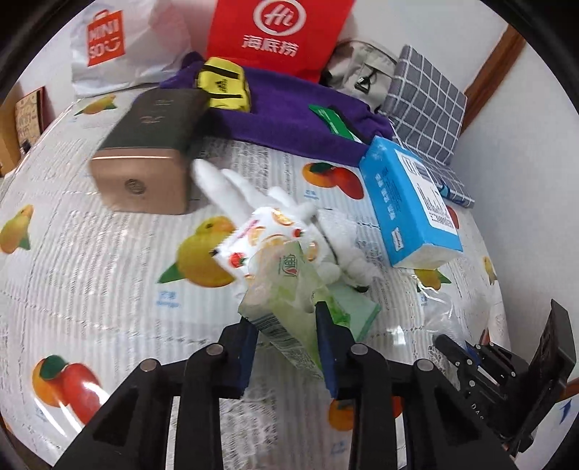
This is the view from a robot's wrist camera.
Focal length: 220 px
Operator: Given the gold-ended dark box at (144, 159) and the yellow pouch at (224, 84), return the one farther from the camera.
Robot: The yellow pouch.
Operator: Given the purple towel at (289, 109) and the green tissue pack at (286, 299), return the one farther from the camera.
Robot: The purple towel.
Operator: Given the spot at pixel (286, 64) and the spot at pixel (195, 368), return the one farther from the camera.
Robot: The spot at pixel (286, 64).
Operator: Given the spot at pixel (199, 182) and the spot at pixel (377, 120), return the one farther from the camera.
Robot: The spot at pixel (377, 120).
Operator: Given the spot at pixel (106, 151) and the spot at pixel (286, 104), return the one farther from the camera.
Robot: The spot at pixel (286, 104).
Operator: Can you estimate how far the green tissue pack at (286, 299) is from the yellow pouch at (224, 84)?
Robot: About 29.2 cm.
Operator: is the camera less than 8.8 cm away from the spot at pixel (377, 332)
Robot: No.
